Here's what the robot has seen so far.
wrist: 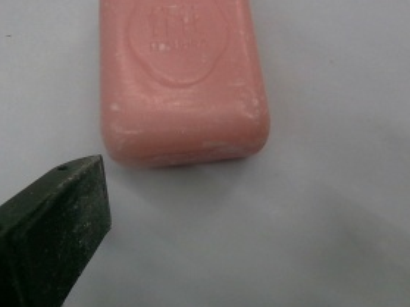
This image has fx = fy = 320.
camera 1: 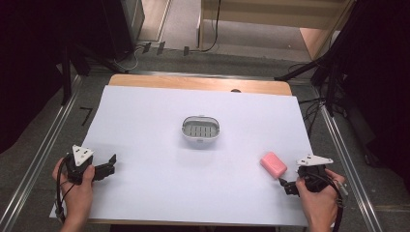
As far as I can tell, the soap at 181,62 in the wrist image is 9.6 cm from the camera.
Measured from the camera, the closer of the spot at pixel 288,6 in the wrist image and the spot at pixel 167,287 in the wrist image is the spot at pixel 167,287 in the wrist image.
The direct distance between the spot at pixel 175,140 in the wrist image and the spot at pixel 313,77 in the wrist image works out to 6.6 cm.
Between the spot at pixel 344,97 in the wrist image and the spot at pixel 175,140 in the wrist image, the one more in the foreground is the spot at pixel 175,140 in the wrist image.
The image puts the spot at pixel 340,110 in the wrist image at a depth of 12.0 cm.
